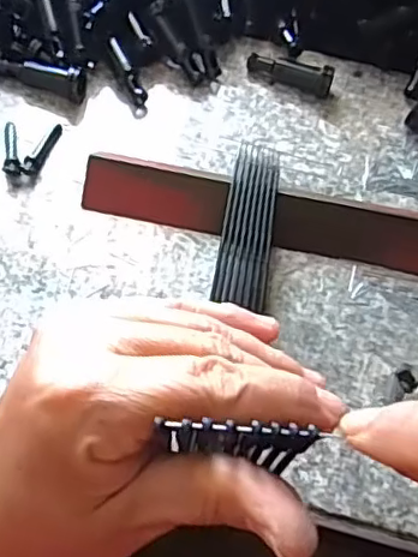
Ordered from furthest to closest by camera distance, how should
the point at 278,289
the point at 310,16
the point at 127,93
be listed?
the point at 310,16
the point at 127,93
the point at 278,289

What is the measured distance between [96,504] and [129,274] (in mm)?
262

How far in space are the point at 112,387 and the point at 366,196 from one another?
35.7 cm

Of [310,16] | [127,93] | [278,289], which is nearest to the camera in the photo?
[278,289]

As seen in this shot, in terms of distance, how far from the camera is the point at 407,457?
0.495 feet

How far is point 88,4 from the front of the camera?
0.514m

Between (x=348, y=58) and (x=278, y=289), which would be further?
(x=348, y=58)

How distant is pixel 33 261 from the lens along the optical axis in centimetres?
43.8

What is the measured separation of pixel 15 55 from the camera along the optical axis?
1.677 ft

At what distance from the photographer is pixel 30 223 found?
17.79 inches

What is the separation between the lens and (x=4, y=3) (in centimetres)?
50.9

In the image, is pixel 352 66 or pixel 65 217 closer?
pixel 65 217

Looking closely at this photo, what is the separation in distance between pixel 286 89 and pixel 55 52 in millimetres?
178

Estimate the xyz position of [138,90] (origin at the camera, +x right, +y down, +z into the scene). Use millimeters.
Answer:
(-53, -140, 510)

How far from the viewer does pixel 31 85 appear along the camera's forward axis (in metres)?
0.512

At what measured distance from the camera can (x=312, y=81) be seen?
0.528 metres

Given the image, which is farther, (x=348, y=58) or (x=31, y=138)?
(x=348, y=58)

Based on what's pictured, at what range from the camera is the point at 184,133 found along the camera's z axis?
0.515 metres

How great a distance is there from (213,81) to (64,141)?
4.98 inches

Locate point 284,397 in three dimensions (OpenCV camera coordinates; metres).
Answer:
(0.020, 0.032, 0.190)

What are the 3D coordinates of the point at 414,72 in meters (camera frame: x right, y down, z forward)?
(0.161, -0.163, 0.546)

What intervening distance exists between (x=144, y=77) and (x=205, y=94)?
5.1cm

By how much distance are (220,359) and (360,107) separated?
39.7 centimetres
